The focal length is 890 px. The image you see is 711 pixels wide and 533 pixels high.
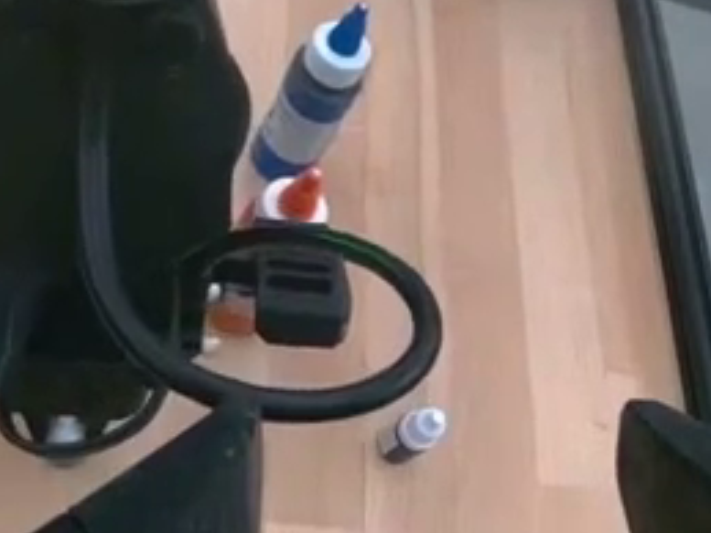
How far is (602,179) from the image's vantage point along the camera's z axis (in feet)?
1.83

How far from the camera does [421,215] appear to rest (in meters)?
0.49

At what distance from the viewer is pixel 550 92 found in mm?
576

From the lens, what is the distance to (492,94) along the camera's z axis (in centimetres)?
55.6

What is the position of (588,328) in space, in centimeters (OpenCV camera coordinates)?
(13.1, 3.5, 50.3)

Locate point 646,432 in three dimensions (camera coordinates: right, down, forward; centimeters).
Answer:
(3.1, 1.8, 9.5)

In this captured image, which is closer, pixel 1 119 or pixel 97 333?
pixel 1 119

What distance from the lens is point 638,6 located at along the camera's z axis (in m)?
0.62

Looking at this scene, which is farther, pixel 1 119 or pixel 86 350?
pixel 86 350

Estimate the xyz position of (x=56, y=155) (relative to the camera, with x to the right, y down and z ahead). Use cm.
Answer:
(-6.0, -2.2, 17.7)

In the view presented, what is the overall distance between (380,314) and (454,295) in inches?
1.84

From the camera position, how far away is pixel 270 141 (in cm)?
44.7

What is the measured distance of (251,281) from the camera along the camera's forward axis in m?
0.29

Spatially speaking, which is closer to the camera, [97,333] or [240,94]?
[240,94]

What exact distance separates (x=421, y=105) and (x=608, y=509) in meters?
0.25

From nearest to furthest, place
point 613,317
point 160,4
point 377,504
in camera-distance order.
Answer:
point 160,4 → point 377,504 → point 613,317

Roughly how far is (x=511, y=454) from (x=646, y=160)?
0.23 metres

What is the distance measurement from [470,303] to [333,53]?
159 millimetres

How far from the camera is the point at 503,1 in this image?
59.8cm

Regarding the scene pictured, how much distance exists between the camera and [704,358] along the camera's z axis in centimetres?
50.4

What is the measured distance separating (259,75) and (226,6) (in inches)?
1.89

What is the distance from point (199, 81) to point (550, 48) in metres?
0.46

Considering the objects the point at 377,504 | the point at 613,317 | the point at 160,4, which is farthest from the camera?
the point at 613,317
